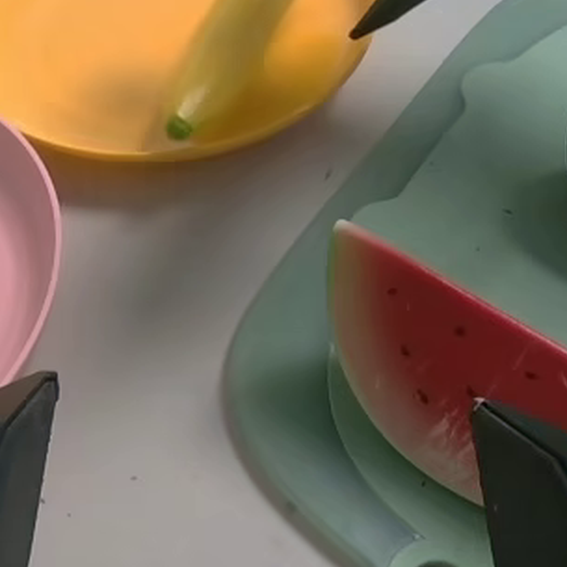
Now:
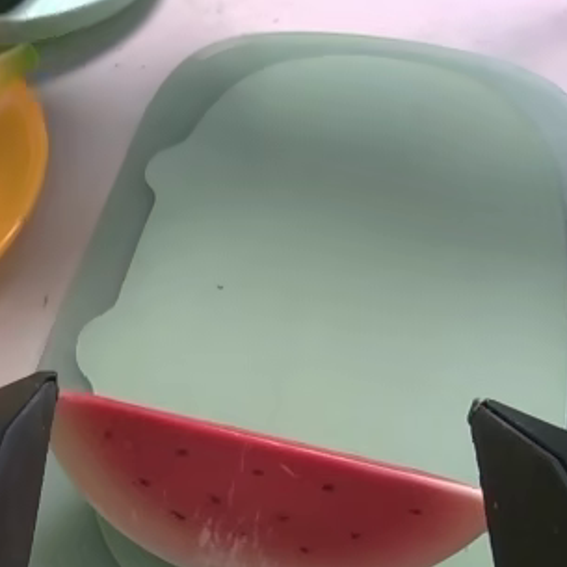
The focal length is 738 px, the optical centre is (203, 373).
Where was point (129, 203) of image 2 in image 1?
[433, 109]
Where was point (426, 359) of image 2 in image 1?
out of view
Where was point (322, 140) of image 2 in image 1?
out of view
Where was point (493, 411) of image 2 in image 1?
on the gripper
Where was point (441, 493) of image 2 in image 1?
out of view
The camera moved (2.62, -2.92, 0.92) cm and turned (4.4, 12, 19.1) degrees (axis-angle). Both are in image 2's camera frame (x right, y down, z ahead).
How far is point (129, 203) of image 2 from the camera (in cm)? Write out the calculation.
In image 1: (433, 109)
Lens distortion: small
With the camera's turn undone = (433, 109) rotated by (-4.4, -12, -19.1) degrees = (187, 145)
Parallax in x = 187 - 129 = 58 px
Pixels from centre = 187 - 203 = -16 px
Depth = (focal length × move right - pixels from centre × move ahead) / parallax = (738 × 2.62 - (-16) × 0.92) / 58 = (1933.56 - (-14.72)) / 58 = 1948.28 / 58 = 33.6 cm
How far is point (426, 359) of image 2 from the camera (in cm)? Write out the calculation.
In image 1: out of view, so can't triangulate
Depth by eye ≈ 27.0 cm
